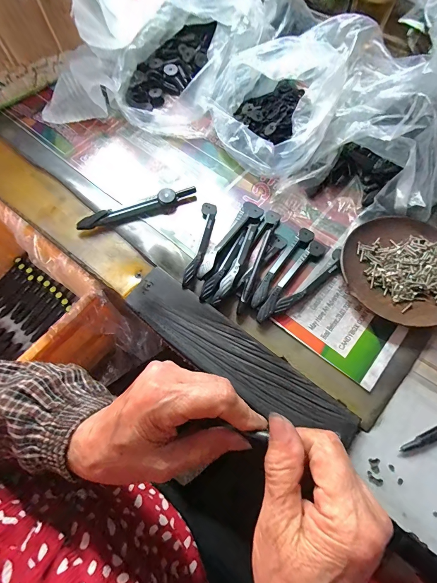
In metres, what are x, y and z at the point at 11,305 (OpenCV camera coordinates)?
(-0.459, 0.032, 0.677)

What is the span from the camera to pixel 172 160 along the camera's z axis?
1.244 ft

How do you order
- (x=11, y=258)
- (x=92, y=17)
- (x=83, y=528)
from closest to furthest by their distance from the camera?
(x=83, y=528) < (x=92, y=17) < (x=11, y=258)

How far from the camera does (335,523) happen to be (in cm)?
14.5

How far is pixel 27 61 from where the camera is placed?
0.407 metres

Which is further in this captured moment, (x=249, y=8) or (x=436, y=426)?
(x=249, y=8)

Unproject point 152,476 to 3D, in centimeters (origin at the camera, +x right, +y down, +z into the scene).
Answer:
(-4.0, 11.2, 18.4)

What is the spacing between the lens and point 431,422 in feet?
0.815

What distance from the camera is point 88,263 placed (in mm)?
316

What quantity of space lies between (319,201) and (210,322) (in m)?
0.187

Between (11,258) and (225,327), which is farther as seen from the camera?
(11,258)

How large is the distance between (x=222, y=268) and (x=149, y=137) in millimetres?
219

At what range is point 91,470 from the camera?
7.37 inches

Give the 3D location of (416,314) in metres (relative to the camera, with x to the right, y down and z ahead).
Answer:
(0.180, 0.020, 0.276)

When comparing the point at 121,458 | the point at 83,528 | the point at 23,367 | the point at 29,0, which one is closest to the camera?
the point at 121,458

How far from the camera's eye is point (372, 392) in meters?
0.259

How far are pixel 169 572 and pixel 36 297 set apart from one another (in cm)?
59.3

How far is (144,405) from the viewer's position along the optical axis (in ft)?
0.572

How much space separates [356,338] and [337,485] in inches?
5.98

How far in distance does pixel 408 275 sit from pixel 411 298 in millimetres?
22

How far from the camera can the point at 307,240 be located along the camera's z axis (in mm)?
314

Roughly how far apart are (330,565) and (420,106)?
351 millimetres

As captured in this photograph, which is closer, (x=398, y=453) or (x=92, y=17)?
(x=398, y=453)
